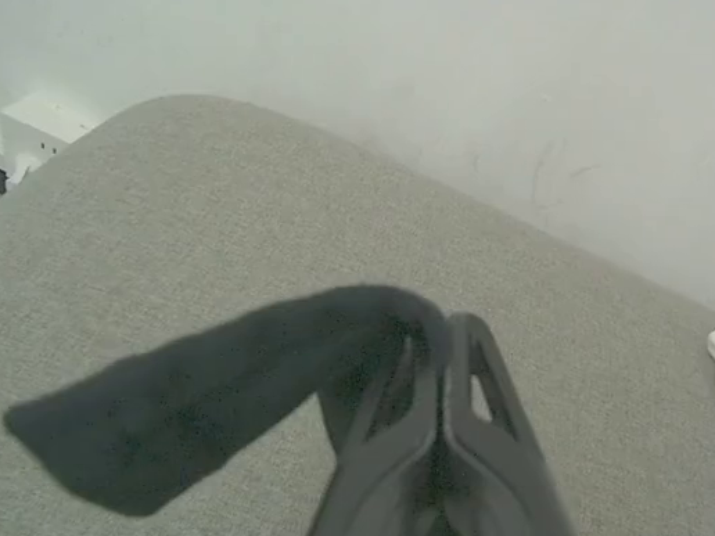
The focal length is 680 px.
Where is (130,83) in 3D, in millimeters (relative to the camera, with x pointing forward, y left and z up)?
(723, 227, 187)

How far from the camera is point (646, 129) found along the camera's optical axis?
1.789 feet

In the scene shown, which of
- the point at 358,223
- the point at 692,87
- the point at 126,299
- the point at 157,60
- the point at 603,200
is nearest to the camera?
the point at 126,299

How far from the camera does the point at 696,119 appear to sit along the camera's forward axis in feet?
1.715

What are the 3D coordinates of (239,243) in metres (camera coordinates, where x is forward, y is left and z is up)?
(0.400, 0.065, 0.014)

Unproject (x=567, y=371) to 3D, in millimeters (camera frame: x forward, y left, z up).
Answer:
(389, -122, -61)

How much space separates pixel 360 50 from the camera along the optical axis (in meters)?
0.604

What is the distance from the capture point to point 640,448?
1.177 ft

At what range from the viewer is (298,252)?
0.405m

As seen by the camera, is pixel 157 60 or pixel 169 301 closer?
pixel 169 301

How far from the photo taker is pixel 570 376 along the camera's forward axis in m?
0.386

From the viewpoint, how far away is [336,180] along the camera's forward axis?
1.533 ft

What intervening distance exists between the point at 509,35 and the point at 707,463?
356mm

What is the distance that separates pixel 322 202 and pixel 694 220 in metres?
0.355

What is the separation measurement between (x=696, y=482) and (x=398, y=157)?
41.0 centimetres

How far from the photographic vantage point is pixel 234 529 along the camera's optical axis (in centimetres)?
28.5

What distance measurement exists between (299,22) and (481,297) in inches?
12.93

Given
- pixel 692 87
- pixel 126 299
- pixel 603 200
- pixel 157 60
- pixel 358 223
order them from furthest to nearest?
pixel 157 60 > pixel 603 200 > pixel 692 87 > pixel 358 223 > pixel 126 299

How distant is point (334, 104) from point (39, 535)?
46.5cm

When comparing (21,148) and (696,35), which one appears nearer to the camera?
(696,35)

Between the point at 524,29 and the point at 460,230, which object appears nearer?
the point at 460,230

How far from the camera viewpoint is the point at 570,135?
57.7 centimetres

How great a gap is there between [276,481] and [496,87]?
1.311 ft
